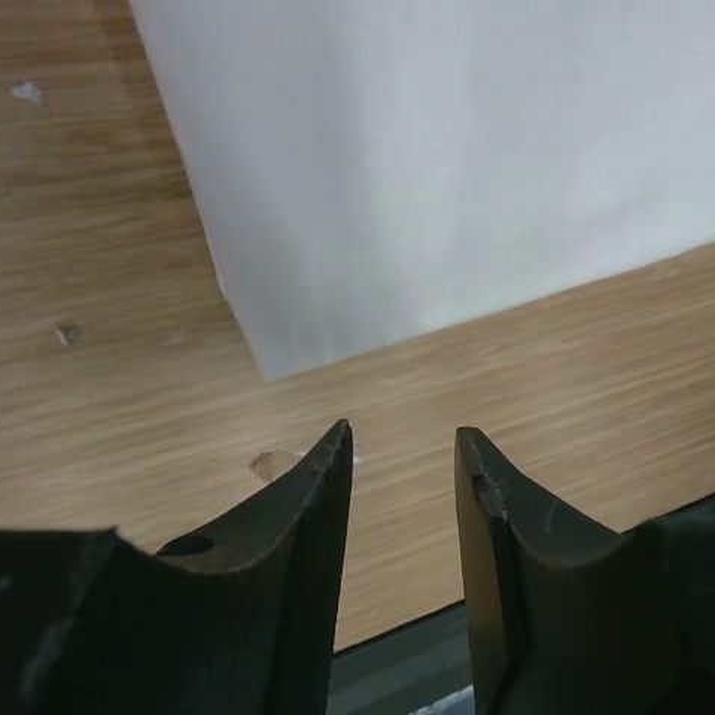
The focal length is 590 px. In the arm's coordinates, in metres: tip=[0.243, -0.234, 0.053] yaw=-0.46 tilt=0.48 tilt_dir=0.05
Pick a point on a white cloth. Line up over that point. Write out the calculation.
White cloth: pixel (410, 167)
Where the gripper would land: (353, 349)
Offset right in the picture ≈ 0.009 m
Offset up in the picture ≈ 0.060 m
Picture right, in the arm's axes = (cos(yaw), sin(yaw)) = (cos(-0.46), sin(-0.46)) = (0.896, -0.444)
Picture up, in the arm's axes = (-sin(yaw), cos(yaw)) = (0.444, 0.896)
Move = offset right × picture right + offset up × picture up = 0.009 × (0.896, -0.444) + 0.060 × (0.444, 0.896) = (0.035, 0.050) m
Target = tip + move = (0.243, -0.234) + (0.035, 0.050) = (0.278, -0.184) m
Length of the move = √(0.035² + 0.050²) = 0.061 m
Already lined up (within 0.02 m)? 0.061 ≥ 0.02, so no
